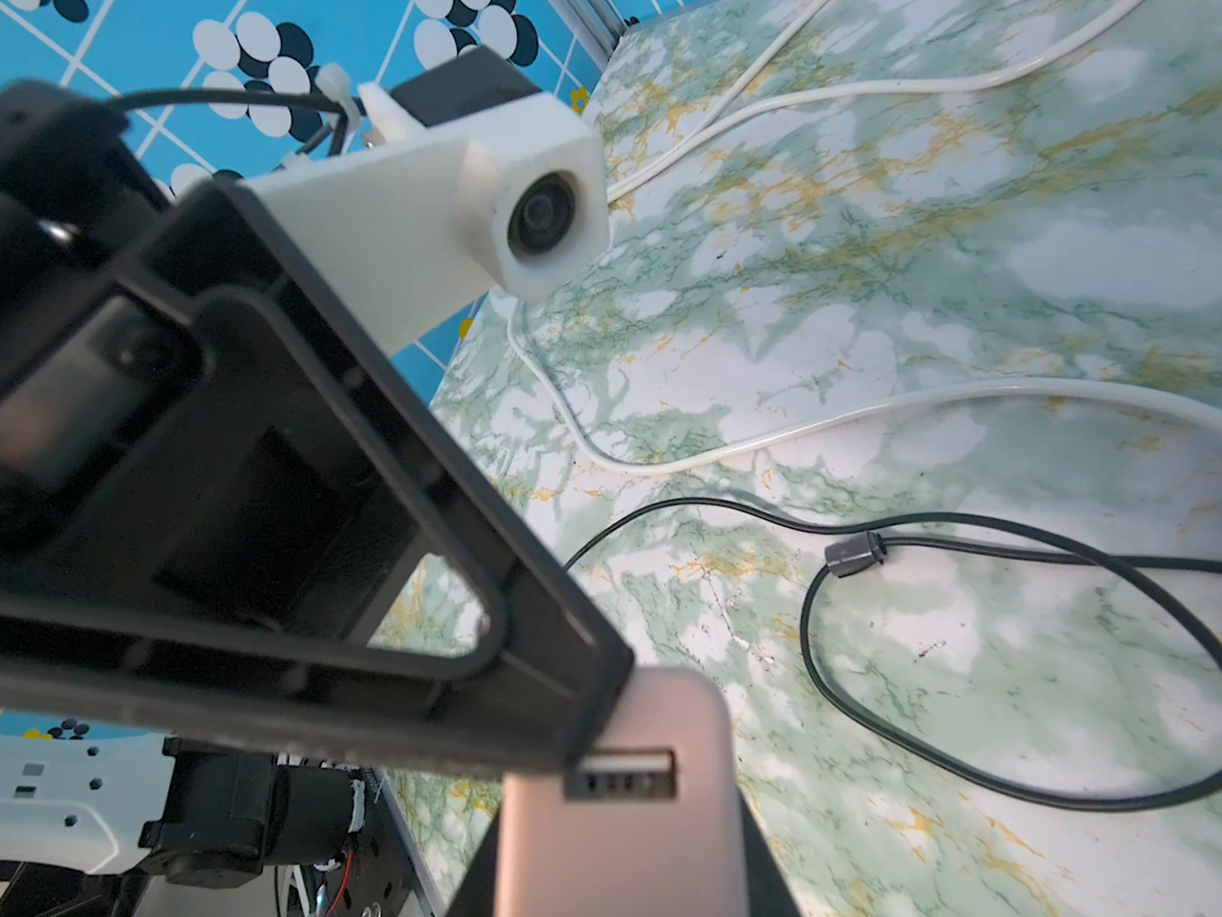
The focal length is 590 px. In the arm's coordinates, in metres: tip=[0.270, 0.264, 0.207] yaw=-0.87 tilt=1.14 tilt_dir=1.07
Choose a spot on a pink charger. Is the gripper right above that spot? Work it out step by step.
Pink charger: pixel (620, 881)
Going straight down, the gripper lands at: (597, 820)
Error right in the image ≈ 0.025 m
Error up in the image ≈ -0.007 m
Image right, in the arm's axes = (cos(yaw), sin(yaw)) = (cos(-0.87), sin(-0.87)) = (0.645, -0.764)
Image up, in the arm's axes = (-sin(yaw), cos(yaw)) = (0.764, 0.645)
Move = error right × image right + error up × image up = 0.025 × (0.645, -0.764) + (-0.007) × (0.764, 0.645) = (0.011, -0.024) m
New position = tip + move = (0.270, 0.264) + (0.011, -0.024) = (0.281, 0.240) m
Distance to move = √(0.011² + (-0.024)²) = 0.026 m
Lined up (within 0.02 m)? 0.026 ≥ 0.02, so no
